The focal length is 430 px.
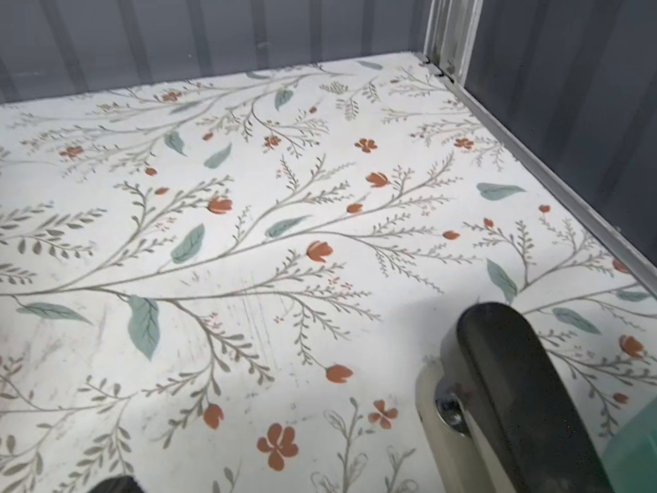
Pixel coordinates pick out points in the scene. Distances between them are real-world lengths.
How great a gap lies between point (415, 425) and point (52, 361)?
17.3 centimetres

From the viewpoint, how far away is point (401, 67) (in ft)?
1.444

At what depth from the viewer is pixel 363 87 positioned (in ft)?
1.331

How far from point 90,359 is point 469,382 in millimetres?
175

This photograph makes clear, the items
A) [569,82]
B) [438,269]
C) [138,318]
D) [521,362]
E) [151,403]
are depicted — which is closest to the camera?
[521,362]

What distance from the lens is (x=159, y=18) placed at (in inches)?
15.84

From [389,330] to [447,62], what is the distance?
1.129 feet

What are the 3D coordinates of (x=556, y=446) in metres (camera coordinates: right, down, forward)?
(0.071, 0.058, 0.130)

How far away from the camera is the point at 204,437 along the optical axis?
0.184m

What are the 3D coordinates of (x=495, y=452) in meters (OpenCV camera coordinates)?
(0.056, 0.064, 0.141)

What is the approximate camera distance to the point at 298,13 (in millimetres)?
436

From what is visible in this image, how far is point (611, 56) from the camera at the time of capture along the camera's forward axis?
11.33 inches

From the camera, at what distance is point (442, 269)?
0.252 meters

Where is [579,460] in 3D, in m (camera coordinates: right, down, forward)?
(0.076, 0.061, 0.127)

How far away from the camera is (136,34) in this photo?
40.6 centimetres

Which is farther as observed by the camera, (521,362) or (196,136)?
(196,136)

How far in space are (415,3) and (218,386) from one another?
426 mm

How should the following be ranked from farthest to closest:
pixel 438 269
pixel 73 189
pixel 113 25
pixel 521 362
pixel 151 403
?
pixel 113 25 > pixel 73 189 > pixel 438 269 > pixel 151 403 > pixel 521 362

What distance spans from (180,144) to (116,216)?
8.3 cm

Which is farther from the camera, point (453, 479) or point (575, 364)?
point (575, 364)

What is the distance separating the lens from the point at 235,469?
176 mm

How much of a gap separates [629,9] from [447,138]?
0.138m

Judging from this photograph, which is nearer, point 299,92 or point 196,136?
point 196,136
